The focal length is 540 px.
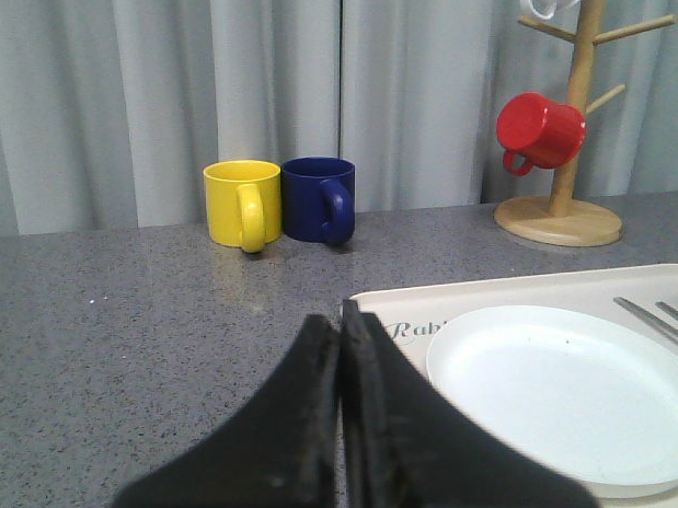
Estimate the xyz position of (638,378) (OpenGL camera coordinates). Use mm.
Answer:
(215, -89, -395)

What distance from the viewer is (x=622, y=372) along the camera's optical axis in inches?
15.89

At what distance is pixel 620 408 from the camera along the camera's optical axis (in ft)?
1.215

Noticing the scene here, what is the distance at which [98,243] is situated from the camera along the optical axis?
0.632 m

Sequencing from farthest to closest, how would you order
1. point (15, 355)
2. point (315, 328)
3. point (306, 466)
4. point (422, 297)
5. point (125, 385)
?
point (422, 297)
point (15, 355)
point (125, 385)
point (315, 328)
point (306, 466)

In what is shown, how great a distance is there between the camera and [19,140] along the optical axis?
0.610 meters

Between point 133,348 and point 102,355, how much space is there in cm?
2.3

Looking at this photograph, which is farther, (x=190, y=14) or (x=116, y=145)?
(x=116, y=145)

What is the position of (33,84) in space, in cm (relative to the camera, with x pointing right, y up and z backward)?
(-34.1, 18.9, -59.4)

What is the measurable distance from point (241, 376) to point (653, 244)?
0.493 metres

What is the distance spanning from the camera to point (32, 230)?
0.656 m

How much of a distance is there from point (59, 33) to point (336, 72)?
1.041 feet

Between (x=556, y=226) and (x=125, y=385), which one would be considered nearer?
(x=125, y=385)

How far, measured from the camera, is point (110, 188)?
0.685 metres

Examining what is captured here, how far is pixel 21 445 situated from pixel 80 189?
38.9 centimetres

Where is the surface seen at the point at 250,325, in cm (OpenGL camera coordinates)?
(-7.7, -6.2, -47.0)

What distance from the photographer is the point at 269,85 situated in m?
0.658

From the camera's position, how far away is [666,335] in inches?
17.69

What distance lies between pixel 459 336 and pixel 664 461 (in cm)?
15.5

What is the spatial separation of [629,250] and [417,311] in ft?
0.933

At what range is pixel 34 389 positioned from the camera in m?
0.394

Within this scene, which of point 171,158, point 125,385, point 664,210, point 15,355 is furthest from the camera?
point 664,210

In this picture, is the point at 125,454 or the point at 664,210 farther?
the point at 664,210
